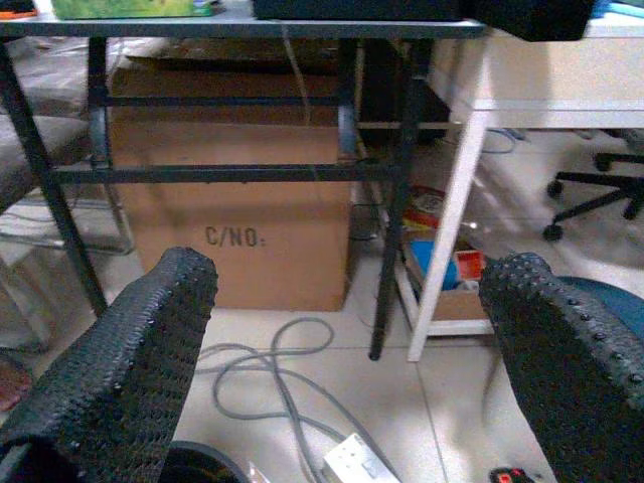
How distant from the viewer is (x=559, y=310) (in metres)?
0.072

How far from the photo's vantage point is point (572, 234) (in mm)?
1340

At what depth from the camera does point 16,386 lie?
845 millimetres

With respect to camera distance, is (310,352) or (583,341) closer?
(583,341)

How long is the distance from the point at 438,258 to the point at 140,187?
61.4 cm

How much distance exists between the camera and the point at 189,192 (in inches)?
32.99

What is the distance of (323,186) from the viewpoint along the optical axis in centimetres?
83.3

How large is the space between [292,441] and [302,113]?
2.085 feet

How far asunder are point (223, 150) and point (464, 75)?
44.7 cm

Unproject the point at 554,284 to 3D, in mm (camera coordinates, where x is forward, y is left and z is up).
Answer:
(79, -46, -10)

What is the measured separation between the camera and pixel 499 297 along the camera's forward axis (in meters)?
0.091

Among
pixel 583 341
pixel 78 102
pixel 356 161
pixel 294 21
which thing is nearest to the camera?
pixel 583 341

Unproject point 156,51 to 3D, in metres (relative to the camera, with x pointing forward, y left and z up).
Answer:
(0.861, 0.354, 0.392)

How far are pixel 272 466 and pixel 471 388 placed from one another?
0.453 meters

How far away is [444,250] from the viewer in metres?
0.765

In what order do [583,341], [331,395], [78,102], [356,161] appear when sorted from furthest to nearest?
[78,102] → [331,395] → [356,161] → [583,341]

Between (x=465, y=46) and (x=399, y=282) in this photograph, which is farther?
(x=399, y=282)

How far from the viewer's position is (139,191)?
83.9cm

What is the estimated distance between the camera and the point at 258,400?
2.816 ft

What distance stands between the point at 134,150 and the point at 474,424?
34.52 inches

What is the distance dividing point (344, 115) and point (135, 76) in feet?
1.399

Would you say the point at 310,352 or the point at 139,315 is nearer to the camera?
the point at 139,315

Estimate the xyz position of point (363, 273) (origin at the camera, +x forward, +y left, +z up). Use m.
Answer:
(1.175, -0.118, -0.108)
